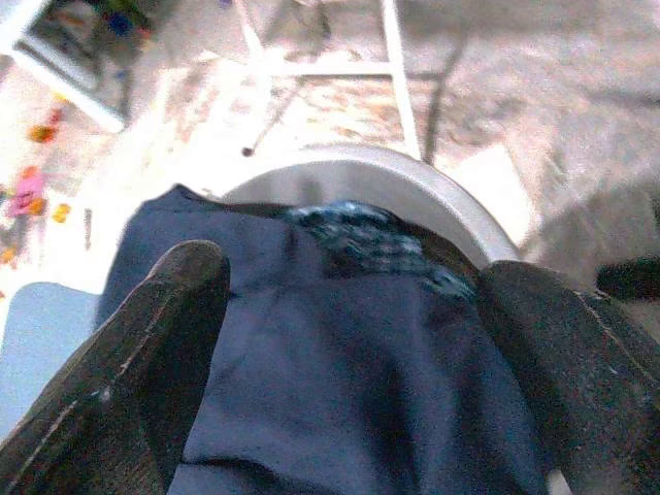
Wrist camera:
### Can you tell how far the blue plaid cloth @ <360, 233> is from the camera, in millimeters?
319 millimeters

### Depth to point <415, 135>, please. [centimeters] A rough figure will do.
94 centimeters

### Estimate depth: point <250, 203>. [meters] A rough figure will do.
0.36 meters

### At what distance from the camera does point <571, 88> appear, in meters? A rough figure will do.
0.84 meters

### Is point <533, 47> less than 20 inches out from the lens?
No

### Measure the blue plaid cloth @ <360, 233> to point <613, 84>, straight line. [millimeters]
786 millimeters

